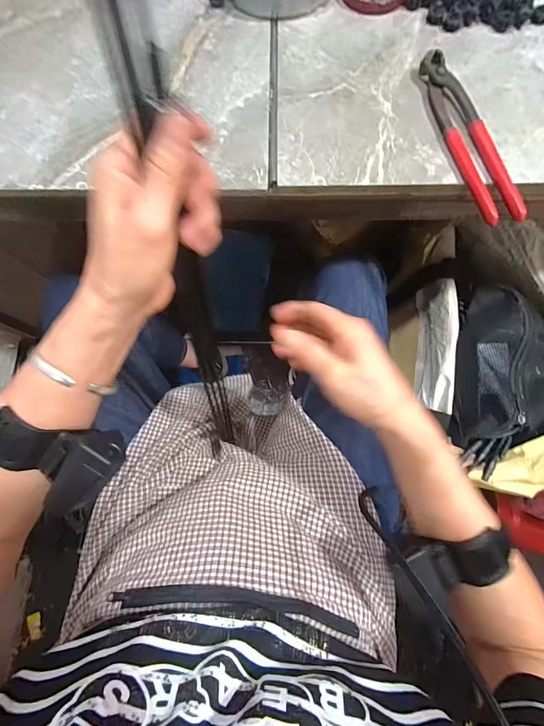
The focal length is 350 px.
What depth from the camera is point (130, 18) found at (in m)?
0.397

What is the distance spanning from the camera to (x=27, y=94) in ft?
1.239

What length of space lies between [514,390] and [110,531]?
53.6 centimetres

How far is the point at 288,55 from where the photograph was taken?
0.389 meters

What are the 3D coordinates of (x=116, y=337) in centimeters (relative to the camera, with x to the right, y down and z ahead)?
(-10.8, -1.7, 24.2)

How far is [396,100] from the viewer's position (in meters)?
0.371

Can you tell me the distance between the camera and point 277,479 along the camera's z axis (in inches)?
15.61

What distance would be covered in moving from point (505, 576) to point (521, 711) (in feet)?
0.249

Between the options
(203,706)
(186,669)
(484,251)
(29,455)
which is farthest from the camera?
(484,251)

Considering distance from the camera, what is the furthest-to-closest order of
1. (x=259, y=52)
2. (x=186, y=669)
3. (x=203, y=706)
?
(x=259, y=52) → (x=186, y=669) → (x=203, y=706)

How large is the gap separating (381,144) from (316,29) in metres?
0.167

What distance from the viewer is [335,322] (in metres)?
0.283

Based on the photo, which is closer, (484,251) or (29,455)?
(29,455)

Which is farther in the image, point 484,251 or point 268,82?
point 484,251

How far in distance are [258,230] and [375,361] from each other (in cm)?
90.8

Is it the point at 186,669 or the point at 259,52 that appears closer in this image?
the point at 186,669

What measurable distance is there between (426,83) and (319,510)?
1.552ft

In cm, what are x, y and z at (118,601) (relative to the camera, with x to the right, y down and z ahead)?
(-13.4, 20.9, 30.4)

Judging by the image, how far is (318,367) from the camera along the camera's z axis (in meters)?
0.282

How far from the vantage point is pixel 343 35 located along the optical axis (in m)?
0.392

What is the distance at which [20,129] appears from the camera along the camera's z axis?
14.59 inches

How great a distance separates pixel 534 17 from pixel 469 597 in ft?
1.949

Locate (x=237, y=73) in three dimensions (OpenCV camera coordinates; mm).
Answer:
(-38, -321, 385)
